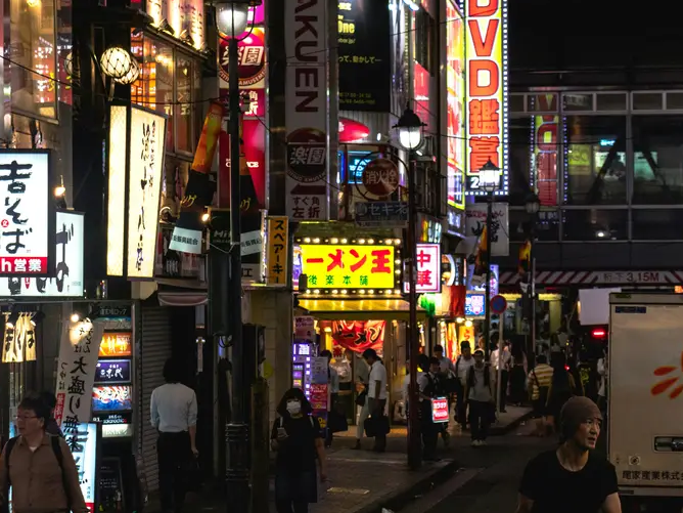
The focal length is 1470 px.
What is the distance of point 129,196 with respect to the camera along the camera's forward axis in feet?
61.2

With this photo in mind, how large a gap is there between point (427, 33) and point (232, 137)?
86.3ft

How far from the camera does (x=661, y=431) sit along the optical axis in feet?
50.0

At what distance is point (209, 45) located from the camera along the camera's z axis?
25054 millimetres

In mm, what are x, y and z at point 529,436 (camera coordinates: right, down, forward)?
(4649, 4459, 36436)

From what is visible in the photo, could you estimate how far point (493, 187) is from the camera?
43.9m

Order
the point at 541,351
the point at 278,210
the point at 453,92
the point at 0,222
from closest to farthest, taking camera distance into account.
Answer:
the point at 0,222 < the point at 278,210 < the point at 453,92 < the point at 541,351

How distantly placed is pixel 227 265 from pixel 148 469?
6134 millimetres

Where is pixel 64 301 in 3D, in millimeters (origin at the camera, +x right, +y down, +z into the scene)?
(-3157, 513, 16793)

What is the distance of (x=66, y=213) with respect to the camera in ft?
54.5

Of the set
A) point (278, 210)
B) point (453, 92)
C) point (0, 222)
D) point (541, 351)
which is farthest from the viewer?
point (541, 351)

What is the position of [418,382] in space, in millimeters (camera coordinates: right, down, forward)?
(1557, 2537, 29680)

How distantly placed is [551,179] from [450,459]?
37.2 m

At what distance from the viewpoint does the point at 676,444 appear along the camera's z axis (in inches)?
599

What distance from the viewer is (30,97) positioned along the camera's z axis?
17.8 meters

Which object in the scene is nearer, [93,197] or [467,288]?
[93,197]

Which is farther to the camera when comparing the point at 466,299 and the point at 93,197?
the point at 466,299

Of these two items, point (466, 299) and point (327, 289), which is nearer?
point (327, 289)

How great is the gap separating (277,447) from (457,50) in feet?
96.4

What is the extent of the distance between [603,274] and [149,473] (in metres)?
45.0

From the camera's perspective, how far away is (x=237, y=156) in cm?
1611

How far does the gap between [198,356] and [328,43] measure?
786cm

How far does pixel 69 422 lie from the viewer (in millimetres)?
16515
